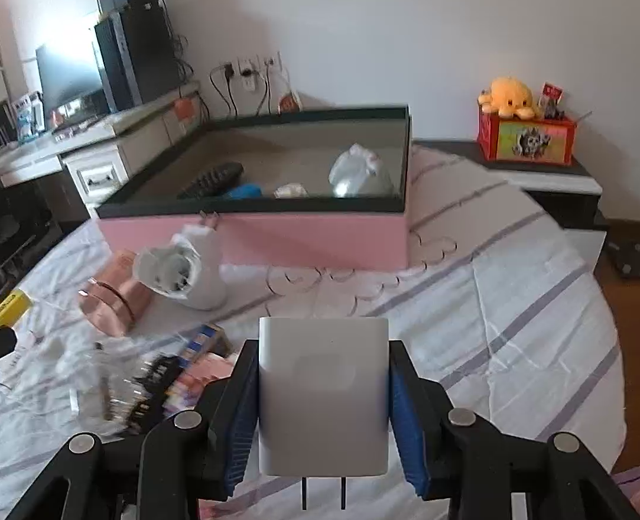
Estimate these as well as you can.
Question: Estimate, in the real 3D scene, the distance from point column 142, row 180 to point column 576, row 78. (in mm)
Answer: Straight line: 1430 millimeters.

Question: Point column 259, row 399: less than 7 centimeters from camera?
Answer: no

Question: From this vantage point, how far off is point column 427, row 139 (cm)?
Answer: Depth: 128.3 centimeters.

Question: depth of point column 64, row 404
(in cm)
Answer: Close to 18.5 centimeters.

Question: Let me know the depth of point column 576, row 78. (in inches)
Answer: I'd say 38.5 inches.

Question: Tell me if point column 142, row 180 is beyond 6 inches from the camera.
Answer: yes

